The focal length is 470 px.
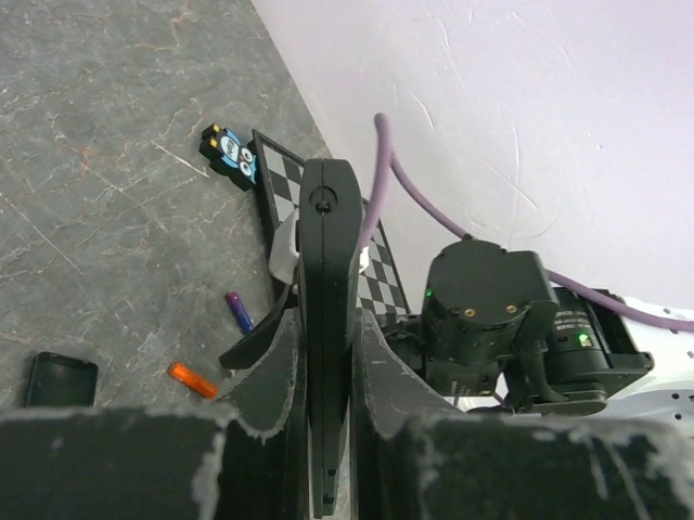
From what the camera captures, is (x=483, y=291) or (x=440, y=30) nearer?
(x=483, y=291)

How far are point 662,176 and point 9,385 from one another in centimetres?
78.6

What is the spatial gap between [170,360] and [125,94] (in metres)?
0.252

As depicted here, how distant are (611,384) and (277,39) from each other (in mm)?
752

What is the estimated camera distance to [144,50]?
480 millimetres

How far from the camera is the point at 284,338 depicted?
117 mm

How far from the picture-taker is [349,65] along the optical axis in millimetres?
787

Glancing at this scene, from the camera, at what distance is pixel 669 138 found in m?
0.659

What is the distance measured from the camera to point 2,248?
0.283m

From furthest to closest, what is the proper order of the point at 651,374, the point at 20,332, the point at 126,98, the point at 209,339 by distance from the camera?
the point at 126,98 → the point at 209,339 → the point at 651,374 → the point at 20,332

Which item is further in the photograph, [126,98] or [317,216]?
[126,98]

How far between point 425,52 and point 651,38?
30.8cm

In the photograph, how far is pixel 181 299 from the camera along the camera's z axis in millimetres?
388

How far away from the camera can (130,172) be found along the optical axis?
395 millimetres

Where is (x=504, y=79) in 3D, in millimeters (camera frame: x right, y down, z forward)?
(239, -274, 714)

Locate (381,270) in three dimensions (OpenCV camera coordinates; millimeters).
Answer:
(51, 16, 715)

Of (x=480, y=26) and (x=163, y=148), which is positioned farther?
(x=480, y=26)

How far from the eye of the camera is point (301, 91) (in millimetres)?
821

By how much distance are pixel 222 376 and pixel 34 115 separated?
24.7cm

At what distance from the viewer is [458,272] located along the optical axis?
0.847ft

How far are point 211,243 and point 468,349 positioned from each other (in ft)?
0.910

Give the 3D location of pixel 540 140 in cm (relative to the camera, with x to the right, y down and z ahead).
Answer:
(29.3, -18.2, 71.6)

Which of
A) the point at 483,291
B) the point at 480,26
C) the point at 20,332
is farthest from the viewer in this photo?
the point at 480,26
